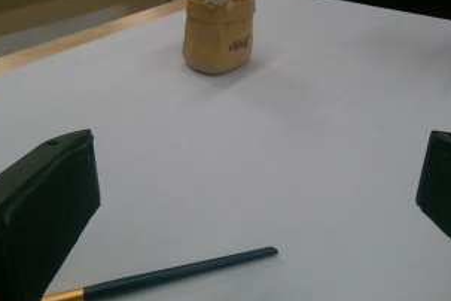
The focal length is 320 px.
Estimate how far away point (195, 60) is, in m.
0.366
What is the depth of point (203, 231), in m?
0.211
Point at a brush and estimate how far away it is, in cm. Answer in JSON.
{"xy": [162, 277], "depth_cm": 18.1}
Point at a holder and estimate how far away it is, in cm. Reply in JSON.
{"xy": [219, 30], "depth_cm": 34.0}
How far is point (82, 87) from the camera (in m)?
0.355
